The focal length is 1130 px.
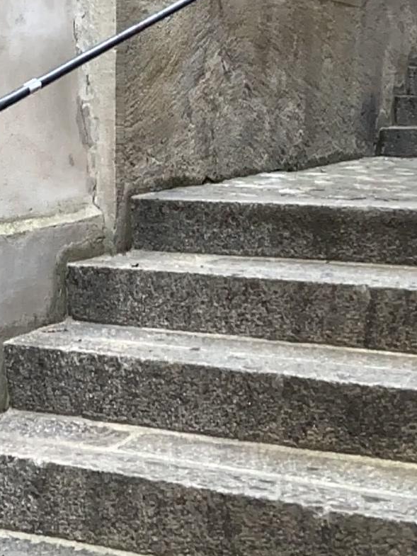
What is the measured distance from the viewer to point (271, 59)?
4.21 metres

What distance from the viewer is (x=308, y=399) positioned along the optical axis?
253cm

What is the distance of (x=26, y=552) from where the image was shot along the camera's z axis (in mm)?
2330

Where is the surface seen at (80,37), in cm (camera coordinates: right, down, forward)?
(-37, -69, 318)

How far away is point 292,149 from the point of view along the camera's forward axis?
442 cm

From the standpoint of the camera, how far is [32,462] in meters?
2.39

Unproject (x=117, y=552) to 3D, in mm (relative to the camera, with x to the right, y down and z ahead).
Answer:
(-187, 550, 2350)

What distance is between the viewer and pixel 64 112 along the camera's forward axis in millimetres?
3095

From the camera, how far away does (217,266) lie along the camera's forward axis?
2.91 m

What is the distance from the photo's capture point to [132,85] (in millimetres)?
3277

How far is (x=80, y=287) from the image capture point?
3.01m

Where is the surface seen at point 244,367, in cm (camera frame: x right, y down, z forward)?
(8, 20, 257)
